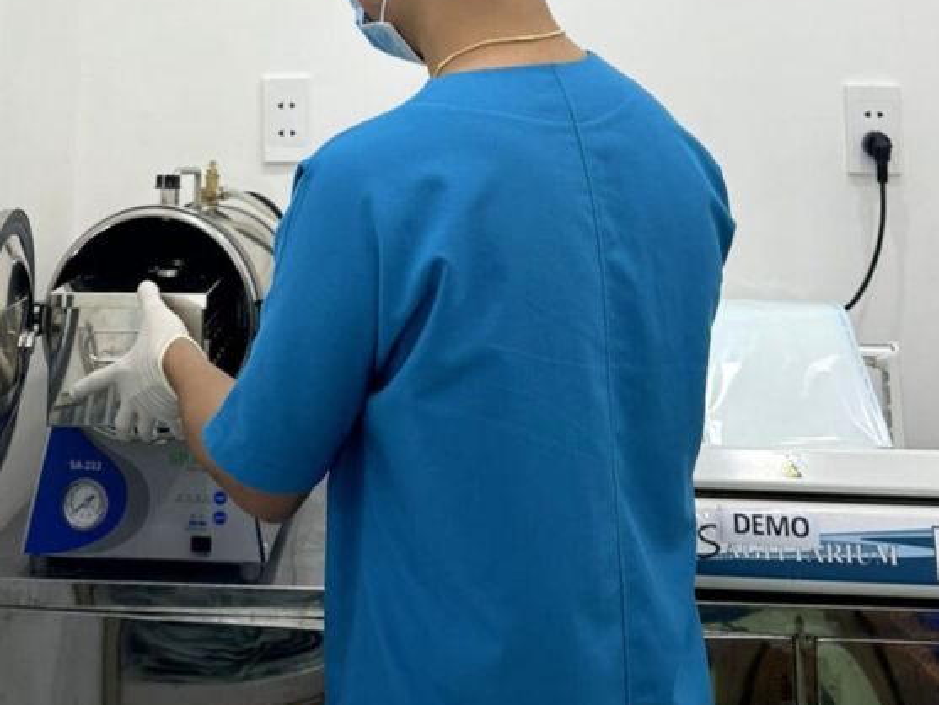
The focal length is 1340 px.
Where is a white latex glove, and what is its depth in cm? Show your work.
Location: (140, 373)
Edges: (123, 439), (157, 285)
Size in the image = sqrt((157 - 123)^2 + (439 - 285)^2) = 158 px
True size ≈ 16.9 cm
Depth = focal length * true size / size in the image = 1340 * 16.9 / 158 = 143.3 cm
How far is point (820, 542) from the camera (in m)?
1.514
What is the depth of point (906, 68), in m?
2.096
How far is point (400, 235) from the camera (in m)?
1.161
